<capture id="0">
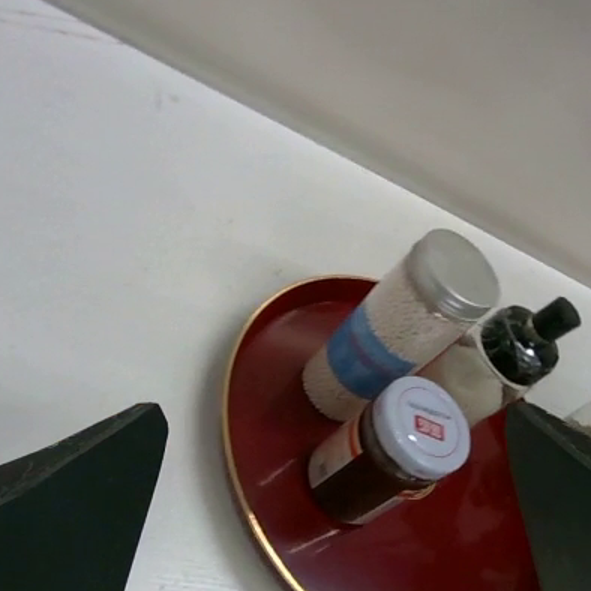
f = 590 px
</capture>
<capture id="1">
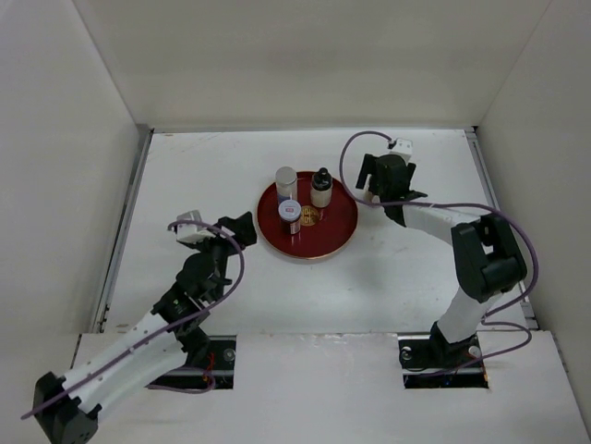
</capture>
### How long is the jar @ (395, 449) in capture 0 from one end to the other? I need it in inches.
4.3

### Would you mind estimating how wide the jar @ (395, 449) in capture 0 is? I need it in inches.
2.4

